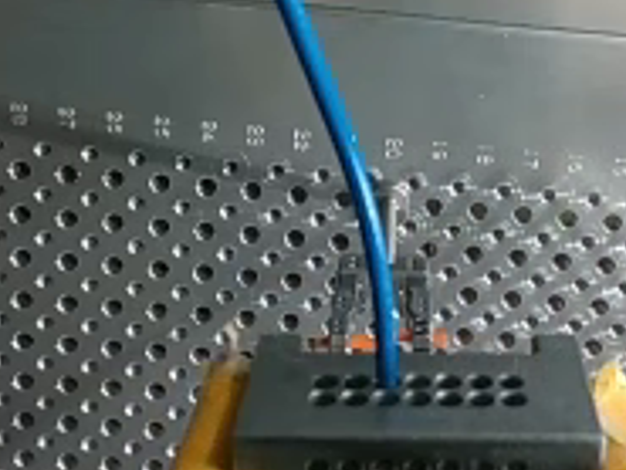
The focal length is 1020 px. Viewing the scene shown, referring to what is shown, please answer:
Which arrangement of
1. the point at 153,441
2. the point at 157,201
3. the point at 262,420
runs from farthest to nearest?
1. the point at 153,441
2. the point at 157,201
3. the point at 262,420

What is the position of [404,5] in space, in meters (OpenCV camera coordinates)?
(0.038, -0.095, 0.422)

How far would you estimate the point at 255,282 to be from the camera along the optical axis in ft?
1.515

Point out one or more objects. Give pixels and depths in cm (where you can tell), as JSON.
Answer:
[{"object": "thin blue cable", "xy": [309, 38]}, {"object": "small grey rectangular hole-studded connector", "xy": [417, 407], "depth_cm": 11.3}]

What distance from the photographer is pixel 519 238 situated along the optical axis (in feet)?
1.465

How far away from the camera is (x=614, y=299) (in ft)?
1.480

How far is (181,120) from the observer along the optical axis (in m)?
0.443

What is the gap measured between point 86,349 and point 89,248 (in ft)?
0.159

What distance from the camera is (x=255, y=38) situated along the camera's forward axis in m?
0.431

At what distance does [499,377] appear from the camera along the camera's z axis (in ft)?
0.385

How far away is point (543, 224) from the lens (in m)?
0.444

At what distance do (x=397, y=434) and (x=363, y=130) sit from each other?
1.102 feet

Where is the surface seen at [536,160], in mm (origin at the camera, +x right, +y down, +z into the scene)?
(97, -32, 436)

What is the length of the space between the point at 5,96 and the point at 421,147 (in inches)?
6.98

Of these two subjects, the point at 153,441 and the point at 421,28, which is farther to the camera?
the point at 153,441

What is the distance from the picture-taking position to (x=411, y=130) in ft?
1.432

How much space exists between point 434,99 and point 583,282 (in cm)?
10.8

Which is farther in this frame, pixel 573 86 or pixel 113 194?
pixel 113 194
